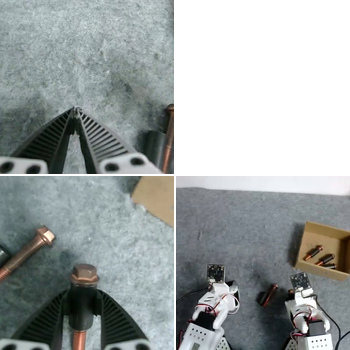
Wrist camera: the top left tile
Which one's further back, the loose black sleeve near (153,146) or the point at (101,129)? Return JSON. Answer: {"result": "loose black sleeve near (153,146)"}
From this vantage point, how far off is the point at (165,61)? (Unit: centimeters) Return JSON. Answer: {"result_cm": 20.0}
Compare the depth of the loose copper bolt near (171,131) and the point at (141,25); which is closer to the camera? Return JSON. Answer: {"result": "loose copper bolt near (171,131)"}
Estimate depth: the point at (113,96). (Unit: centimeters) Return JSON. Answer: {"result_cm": 16.9}
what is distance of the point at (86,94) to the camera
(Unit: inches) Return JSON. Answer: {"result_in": 6.5}
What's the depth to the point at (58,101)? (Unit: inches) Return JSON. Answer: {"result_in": 6.1}
